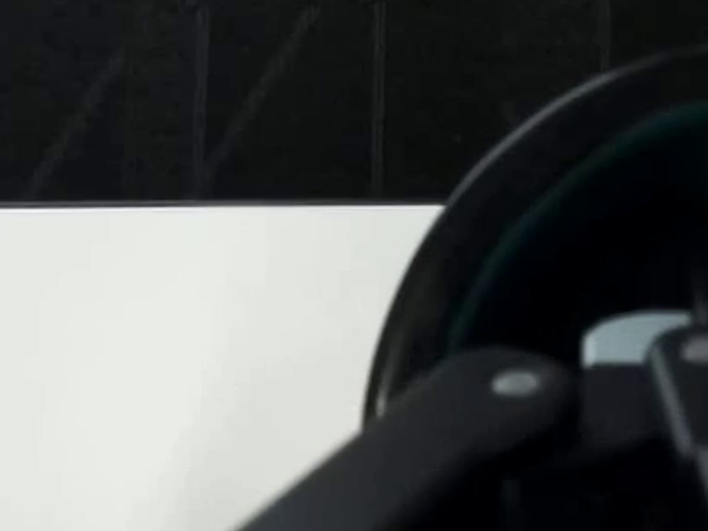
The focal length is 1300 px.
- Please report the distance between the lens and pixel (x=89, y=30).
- 1111 mm
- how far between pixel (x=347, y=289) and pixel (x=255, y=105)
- 831 mm
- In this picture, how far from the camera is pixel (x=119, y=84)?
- 1102 mm
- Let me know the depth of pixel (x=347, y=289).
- 259 mm
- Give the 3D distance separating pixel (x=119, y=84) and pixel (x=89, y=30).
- 53 mm
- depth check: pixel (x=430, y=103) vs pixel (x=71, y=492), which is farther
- pixel (x=430, y=103)
